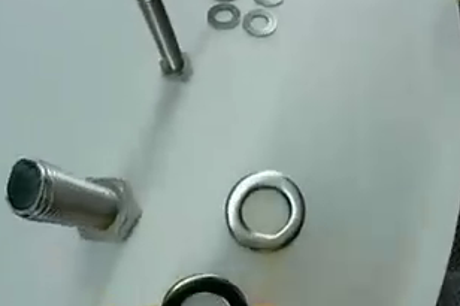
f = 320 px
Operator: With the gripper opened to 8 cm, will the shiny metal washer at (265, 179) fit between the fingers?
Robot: yes
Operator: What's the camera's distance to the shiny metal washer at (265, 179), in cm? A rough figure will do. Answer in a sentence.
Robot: The shiny metal washer at (265, 179) sits 14 cm from the camera.
